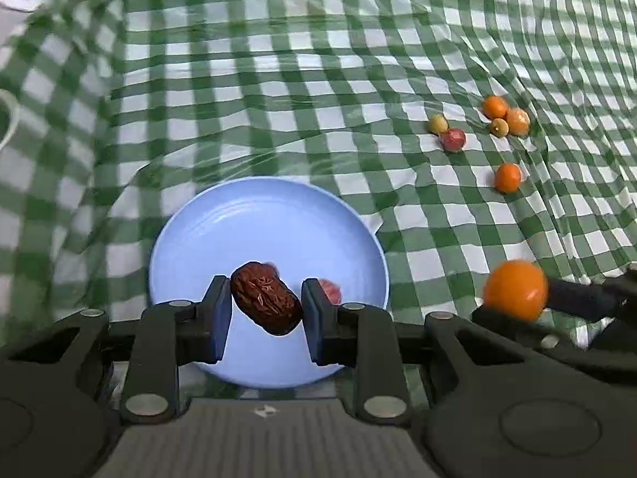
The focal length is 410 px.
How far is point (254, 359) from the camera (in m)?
0.295
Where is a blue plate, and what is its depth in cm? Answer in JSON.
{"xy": [296, 227], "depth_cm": 38.0}
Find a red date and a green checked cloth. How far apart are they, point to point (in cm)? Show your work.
Red date: pixel (263, 297), depth ≈ 14.5 cm
Green checked cloth: pixel (273, 0), depth ≈ 58.0 cm
Gap in the image plane ≈ 33.0 cm
Depth gap = 58.0 - 14.5 = 43.5 cm
Distance = √(gap in the image plane² + depth gap²) = √(33.0² + 43.5²) = 54.6 cm
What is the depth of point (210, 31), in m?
0.583
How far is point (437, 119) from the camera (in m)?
0.486
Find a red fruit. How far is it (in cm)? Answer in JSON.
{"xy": [454, 138], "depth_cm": 45.9}
